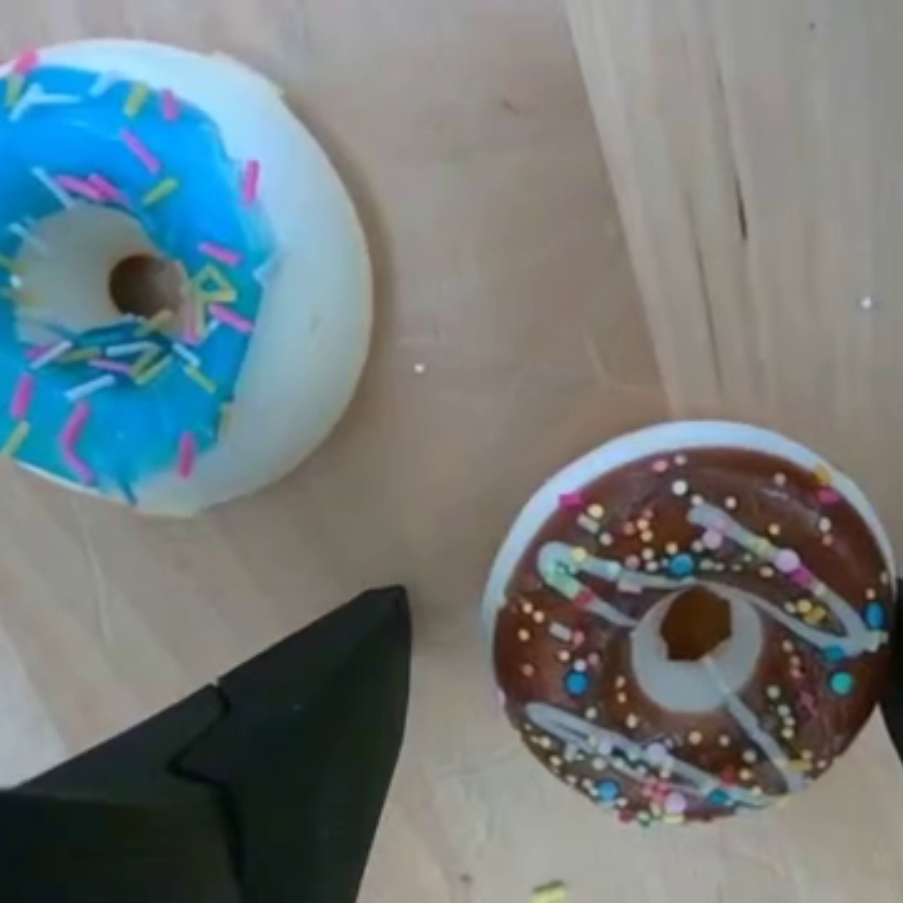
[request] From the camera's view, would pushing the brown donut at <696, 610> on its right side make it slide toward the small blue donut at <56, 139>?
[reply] yes
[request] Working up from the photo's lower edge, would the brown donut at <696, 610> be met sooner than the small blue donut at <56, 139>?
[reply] yes
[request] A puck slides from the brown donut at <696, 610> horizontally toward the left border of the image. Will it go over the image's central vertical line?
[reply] yes
